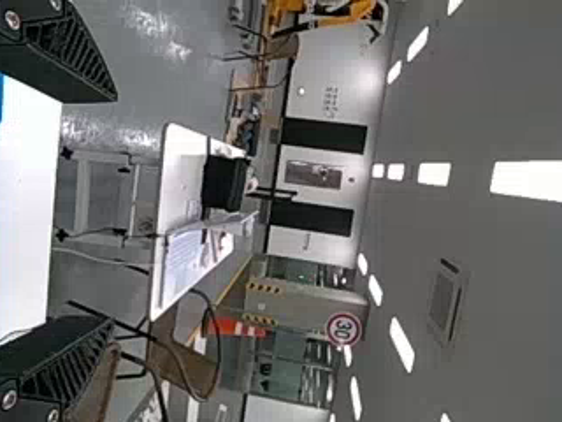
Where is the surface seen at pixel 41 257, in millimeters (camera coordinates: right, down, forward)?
(-340, 66, 514)

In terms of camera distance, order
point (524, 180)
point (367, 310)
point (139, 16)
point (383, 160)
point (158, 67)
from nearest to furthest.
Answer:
point (139, 16)
point (158, 67)
point (524, 180)
point (367, 310)
point (383, 160)

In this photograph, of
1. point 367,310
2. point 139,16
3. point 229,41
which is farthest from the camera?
point 367,310

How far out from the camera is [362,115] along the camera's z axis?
8.556 m

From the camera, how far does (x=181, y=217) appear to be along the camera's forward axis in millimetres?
1273

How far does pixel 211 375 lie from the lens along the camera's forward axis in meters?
2.185

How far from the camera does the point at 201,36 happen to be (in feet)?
10.920

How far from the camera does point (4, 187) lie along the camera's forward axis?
1.437 feet

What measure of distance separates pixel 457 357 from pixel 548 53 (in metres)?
2.636

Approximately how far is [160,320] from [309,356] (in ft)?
24.527

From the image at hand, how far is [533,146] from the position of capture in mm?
2920

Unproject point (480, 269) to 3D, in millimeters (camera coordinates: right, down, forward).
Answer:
(1739, 517, 3442)

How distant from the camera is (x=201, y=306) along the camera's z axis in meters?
4.652

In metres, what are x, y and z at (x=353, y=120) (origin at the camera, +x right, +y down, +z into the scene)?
(1.601, -2.014, 8.559)

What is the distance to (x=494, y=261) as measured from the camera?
3.224 metres

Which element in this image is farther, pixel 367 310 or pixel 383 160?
pixel 383 160

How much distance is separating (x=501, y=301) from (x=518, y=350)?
0.404 m

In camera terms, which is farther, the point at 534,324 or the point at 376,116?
the point at 376,116

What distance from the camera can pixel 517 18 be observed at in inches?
136.09

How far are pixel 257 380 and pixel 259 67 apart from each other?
22.694 ft

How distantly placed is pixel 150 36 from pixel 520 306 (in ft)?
10.352

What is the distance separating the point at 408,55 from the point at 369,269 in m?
4.223

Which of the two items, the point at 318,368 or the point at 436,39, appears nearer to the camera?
the point at 436,39
